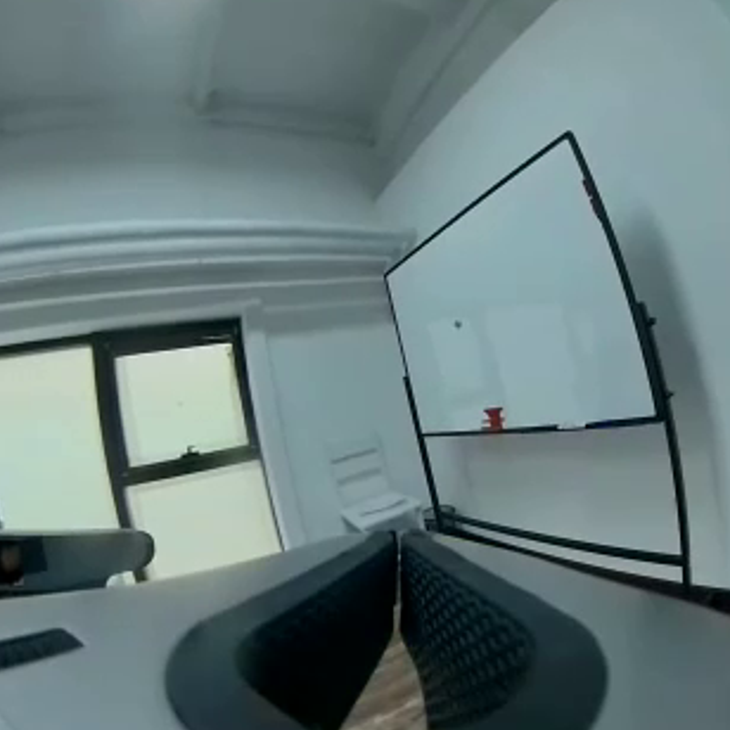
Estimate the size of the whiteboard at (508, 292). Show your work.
Actual size ≈ 90.5 cm
Opposite edges: (487, 197), (541, 431)
Size in the image = √((541 − 487)² + (431 − 197)²) = 240 px
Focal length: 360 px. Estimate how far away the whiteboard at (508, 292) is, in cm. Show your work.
Distance = focal length × actual size ÷ size in the image = 360 × 90.5 ÷ 240 = 135.8 cm
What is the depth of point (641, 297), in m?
1.16
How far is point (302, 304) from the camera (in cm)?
234.8
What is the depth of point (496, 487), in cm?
190.0
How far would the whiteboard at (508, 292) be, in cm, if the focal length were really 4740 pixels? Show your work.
Distance = focal length × actual size ÷ size in the image = 4740 × 90.5 ÷ 240 = 1787.4 cm
